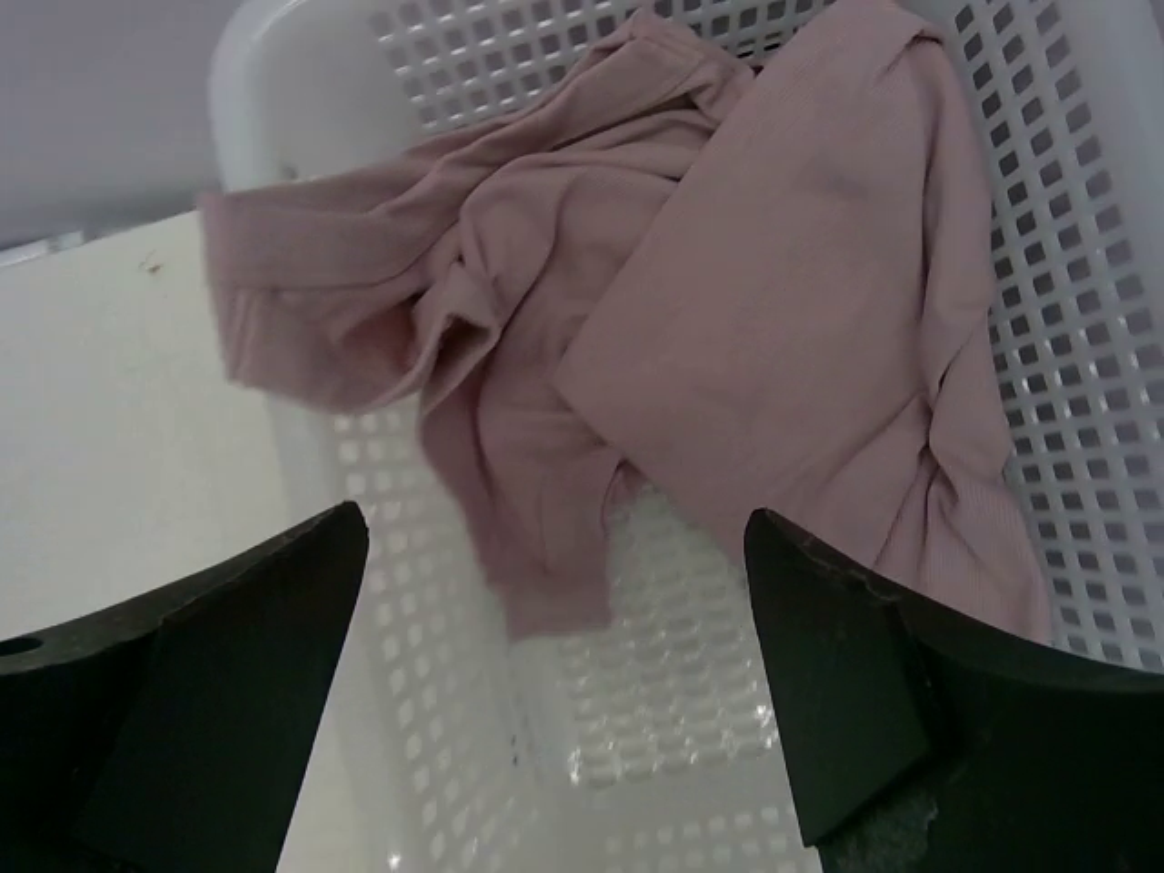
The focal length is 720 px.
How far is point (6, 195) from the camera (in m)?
0.309
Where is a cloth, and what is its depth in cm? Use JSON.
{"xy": [777, 350], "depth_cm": 28.0}
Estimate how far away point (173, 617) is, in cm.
8.6
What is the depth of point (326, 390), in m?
0.214
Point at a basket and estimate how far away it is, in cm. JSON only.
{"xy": [615, 750], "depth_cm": 30.3}
